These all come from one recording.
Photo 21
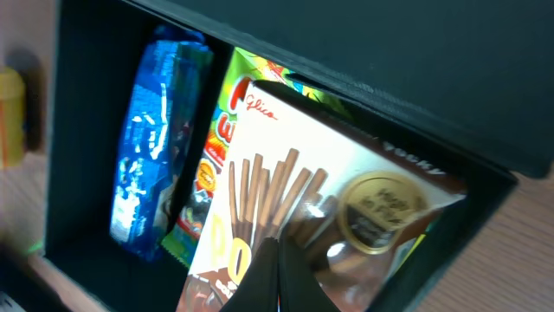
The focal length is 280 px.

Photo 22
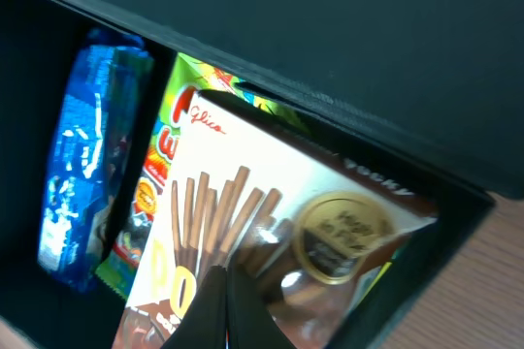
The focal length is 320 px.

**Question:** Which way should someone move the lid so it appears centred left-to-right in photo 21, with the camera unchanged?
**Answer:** left

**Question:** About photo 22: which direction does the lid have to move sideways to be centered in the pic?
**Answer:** left

